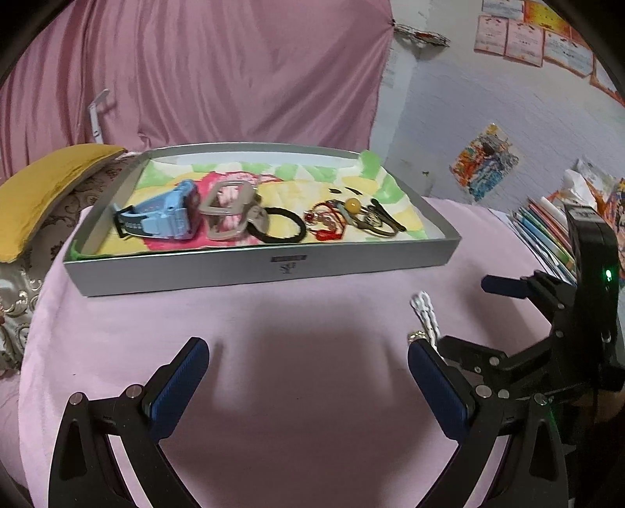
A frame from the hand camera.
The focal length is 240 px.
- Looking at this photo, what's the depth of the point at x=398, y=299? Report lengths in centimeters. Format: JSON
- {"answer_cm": 18.5}
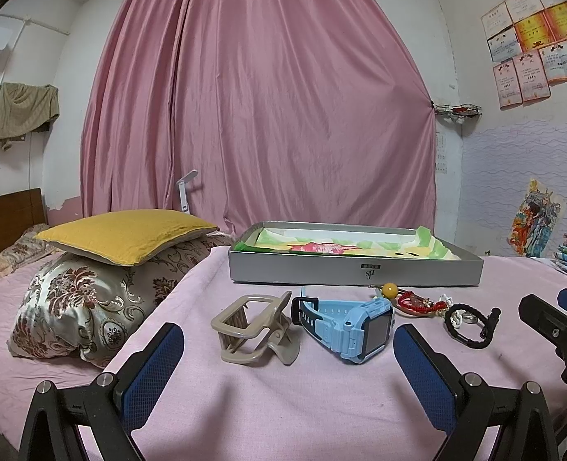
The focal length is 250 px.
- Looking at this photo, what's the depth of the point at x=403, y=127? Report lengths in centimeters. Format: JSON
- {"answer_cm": 130.8}
